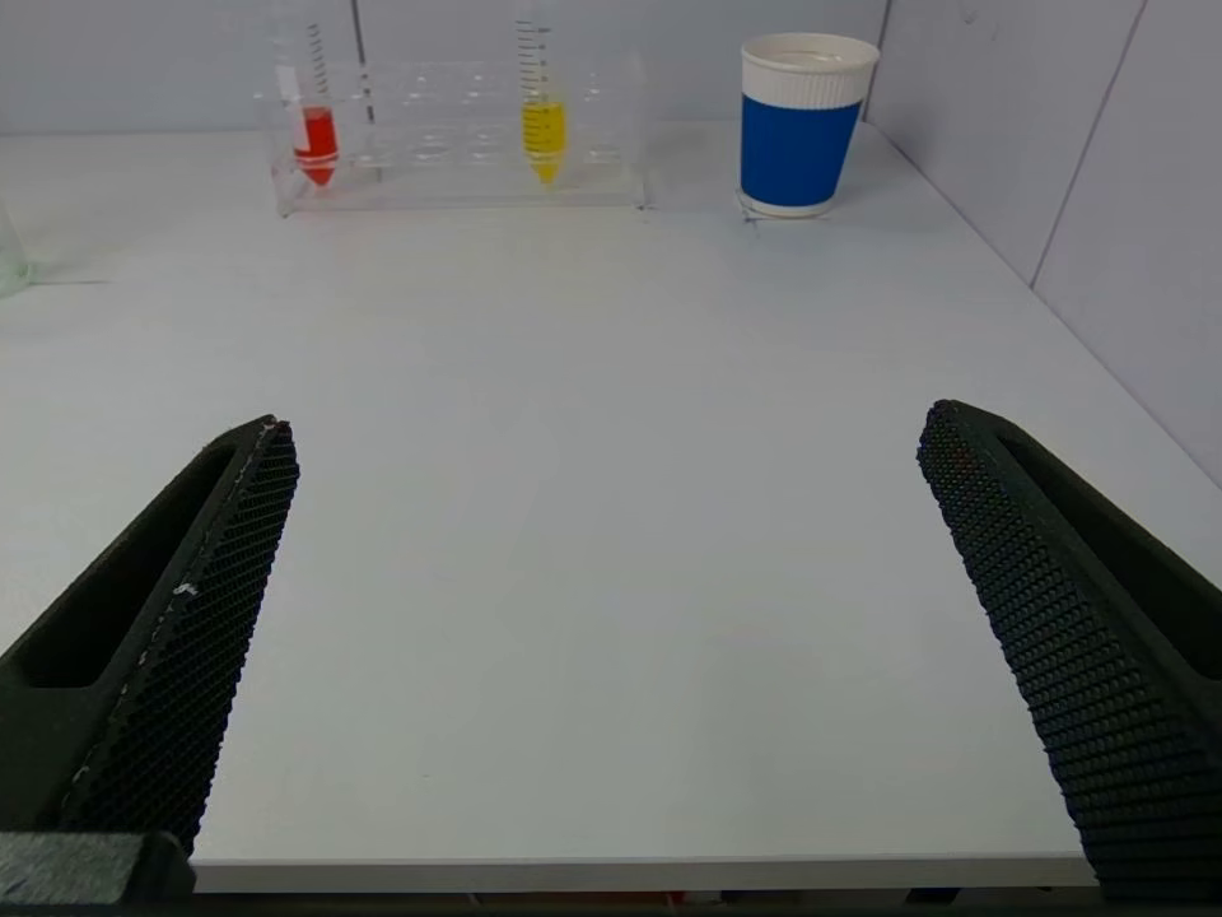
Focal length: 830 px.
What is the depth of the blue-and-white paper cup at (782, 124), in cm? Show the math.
True span ≈ 6.2 cm
Edges: (742, 124), (853, 126)
Apparent span = sqrt((853 - 742)^2 + (126 - 124)^2) = 111 px
Distance = focal length * true span / apparent span = 830 * 6.2 / 111 = 46.4 cm
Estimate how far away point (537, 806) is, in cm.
22.2
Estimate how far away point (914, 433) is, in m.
0.34
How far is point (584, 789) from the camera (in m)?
0.23
